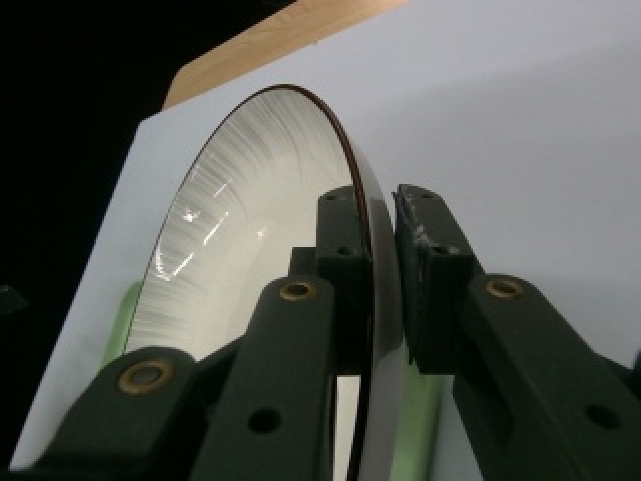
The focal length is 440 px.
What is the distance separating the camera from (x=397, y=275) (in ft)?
0.32

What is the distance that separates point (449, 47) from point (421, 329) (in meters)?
0.23

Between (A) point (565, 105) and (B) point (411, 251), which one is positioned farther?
(A) point (565, 105)

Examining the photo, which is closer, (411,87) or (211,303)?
(211,303)

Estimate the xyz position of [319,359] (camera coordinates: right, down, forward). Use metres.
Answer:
(0.000, 0.016, 0.060)

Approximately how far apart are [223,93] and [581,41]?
380 millimetres

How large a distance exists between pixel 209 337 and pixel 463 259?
15.9 cm

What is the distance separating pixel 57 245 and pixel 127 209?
0.24 meters

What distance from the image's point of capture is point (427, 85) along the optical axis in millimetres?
263

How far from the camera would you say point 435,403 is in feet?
0.62

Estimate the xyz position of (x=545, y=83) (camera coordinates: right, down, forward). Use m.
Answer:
(0.110, -0.077, 0.204)

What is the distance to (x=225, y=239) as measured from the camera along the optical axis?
0.21m

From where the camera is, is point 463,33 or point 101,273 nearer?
point 463,33

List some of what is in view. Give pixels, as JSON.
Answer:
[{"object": "plate", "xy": [259, 231]}]

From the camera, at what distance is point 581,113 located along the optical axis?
0.612 feet

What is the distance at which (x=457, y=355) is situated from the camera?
82 millimetres

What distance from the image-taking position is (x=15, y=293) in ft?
1.32

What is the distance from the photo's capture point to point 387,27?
31.3 centimetres
